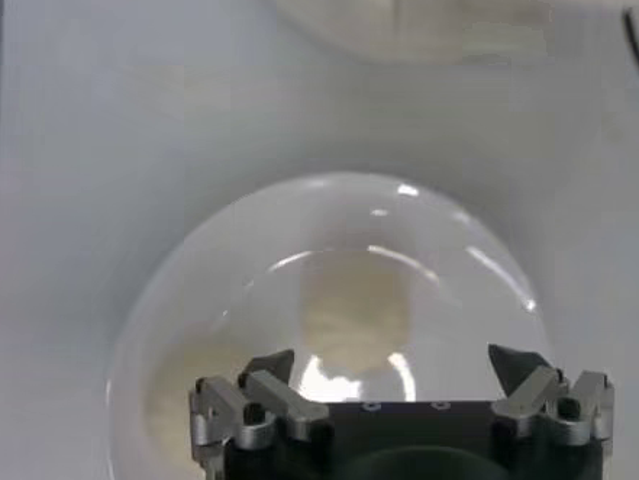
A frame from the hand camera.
The Euclidean distance from the bun at 355,309 to point 38,215 measures 8in.
Point 5,298 and point 100,460 sit about 5in from each other.
The bun at 355,309 is at a depth of 14in.
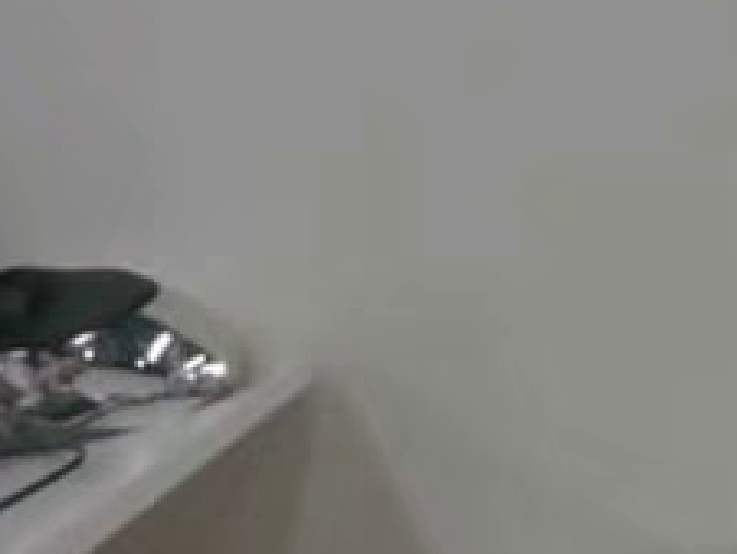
The Euclidean distance from point 283,395 to point 450,552 measures 6in.
Point 27,434 and point 191,385 sit about 4in from each other.
Point 450,552 is at a depth of 29in.
